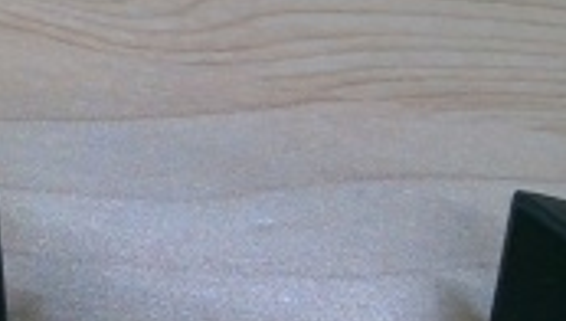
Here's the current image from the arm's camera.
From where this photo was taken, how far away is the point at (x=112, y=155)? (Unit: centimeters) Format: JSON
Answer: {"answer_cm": 11.6}
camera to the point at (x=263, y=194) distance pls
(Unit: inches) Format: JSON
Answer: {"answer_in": 4.6}
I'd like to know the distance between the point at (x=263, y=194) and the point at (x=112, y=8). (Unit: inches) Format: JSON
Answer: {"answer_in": 1.9}
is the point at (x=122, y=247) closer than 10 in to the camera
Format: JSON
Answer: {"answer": true}
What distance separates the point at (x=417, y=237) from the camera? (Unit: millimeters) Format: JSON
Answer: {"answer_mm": 116}
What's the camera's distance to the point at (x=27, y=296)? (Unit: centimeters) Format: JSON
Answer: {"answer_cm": 10.2}
